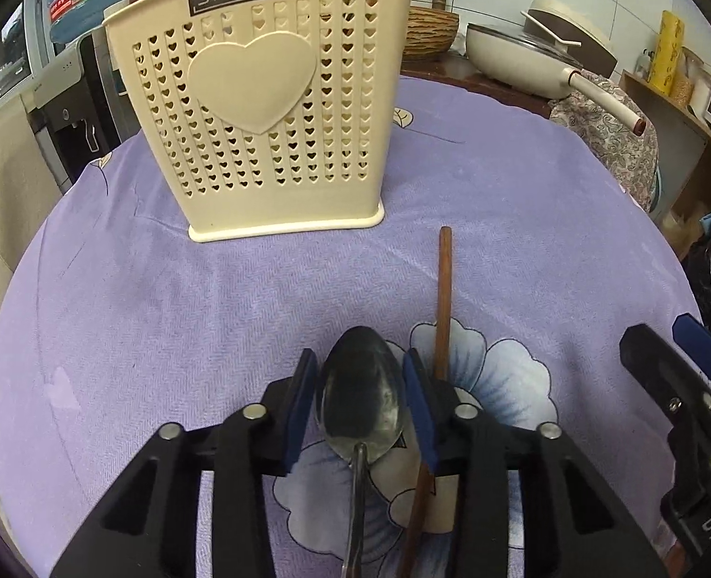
(1) The brown chopstick @ (x=442, y=301) vs pixel (x=485, y=389): how much deeper into the scene is the first? Report lengths in centimeters. A rough figure will do.
Solution: 3
(2) Camera-to-metal spoon @ (x=360, y=402) range? Report lengths in centimeters. A rough figure will do.
Solution: 10
(3) i need the depth for the cream utensil holder @ (x=264, y=117)
Report lengths in centimeters. A rough figure will do.
Solution: 11
(4) The cream utensil holder @ (x=264, y=117) to the metal spoon @ (x=360, y=402), how far? Report lengths in centimeters. A rough figure will do.
Solution: 13
(5) If I'm looking through this camera, how far away is pixel (x=485, y=106)? Report lengths in centimeters. A rough figure will do.
Solution: 31
(6) Please tell me the depth of pixel (x=398, y=270) as seen from the camera. Report lengths in centimeters. A rough figure will do.
Solution: 16
(7) Is pixel (x=227, y=77) set back farther from the camera than pixel (x=248, y=425)?
Solution: Yes
(8) Depth to pixel (x=449, y=454), please. Report lengths in centimeters. A rough figure will do.
Solution: 7
